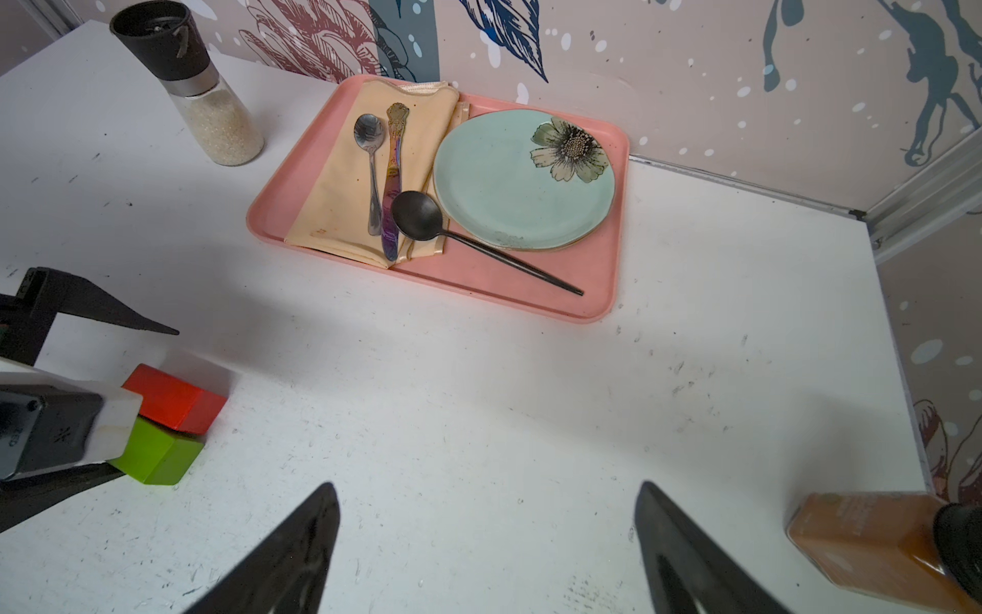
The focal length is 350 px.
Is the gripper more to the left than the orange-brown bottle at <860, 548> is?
Yes.
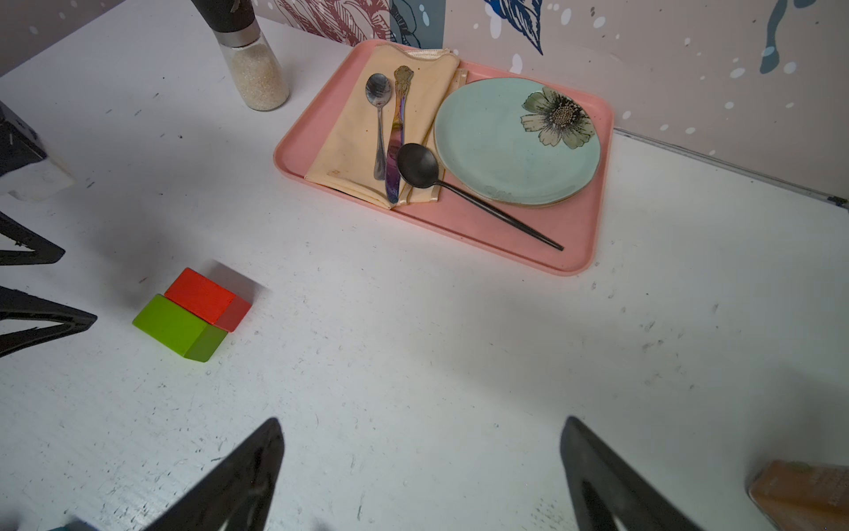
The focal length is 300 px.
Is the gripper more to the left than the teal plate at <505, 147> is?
Yes.
